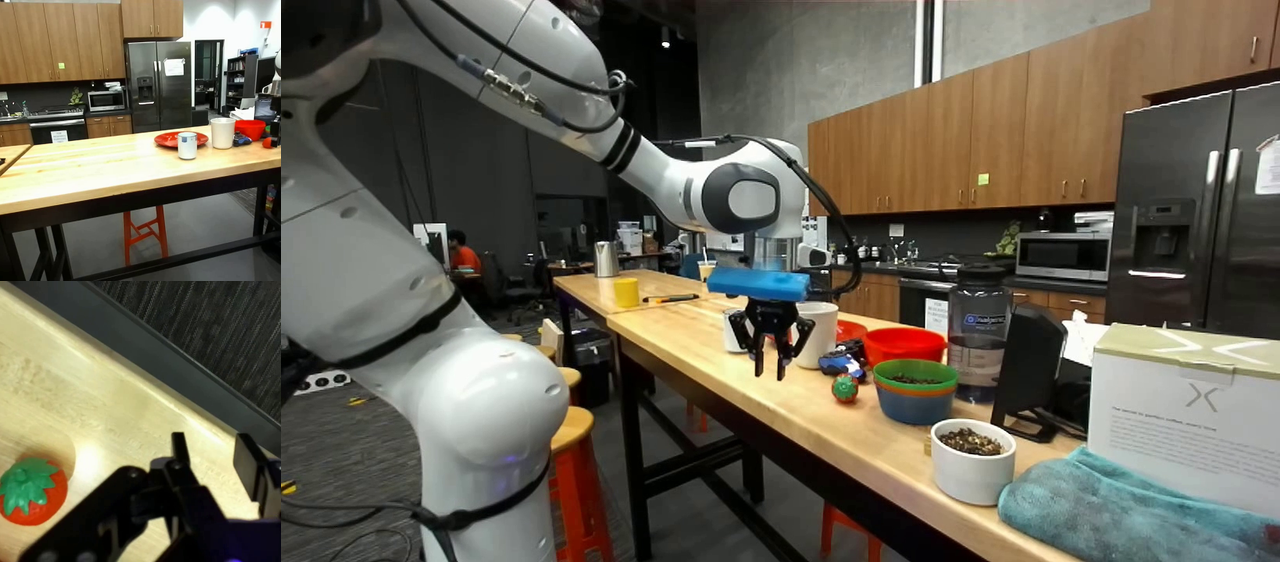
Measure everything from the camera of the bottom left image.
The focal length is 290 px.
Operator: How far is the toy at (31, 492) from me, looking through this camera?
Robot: about 18.2 centimetres
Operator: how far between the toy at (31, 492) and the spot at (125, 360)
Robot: about 11.0 centimetres
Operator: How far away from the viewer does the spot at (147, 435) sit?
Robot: about 21.4 centimetres
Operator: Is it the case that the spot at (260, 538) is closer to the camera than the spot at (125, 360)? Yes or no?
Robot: yes
